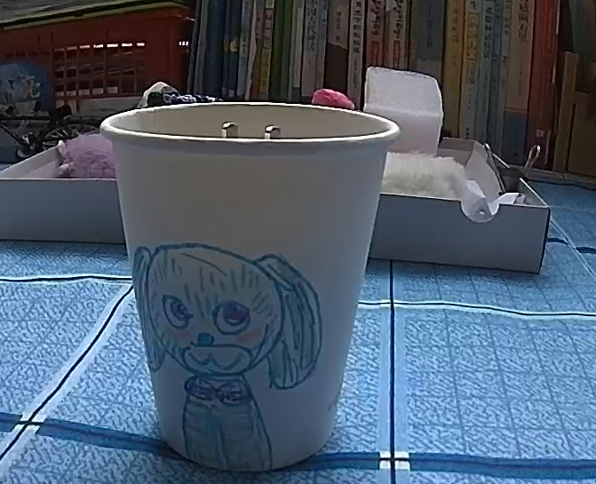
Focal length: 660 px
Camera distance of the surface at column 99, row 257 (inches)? 12.7 in
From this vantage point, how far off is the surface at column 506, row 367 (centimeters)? 22.9 cm
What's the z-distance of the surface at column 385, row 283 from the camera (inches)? 11.9 in
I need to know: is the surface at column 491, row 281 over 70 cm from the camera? nope
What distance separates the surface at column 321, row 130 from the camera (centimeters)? 19.2 cm
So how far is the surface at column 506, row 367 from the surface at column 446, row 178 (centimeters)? 13.4 cm
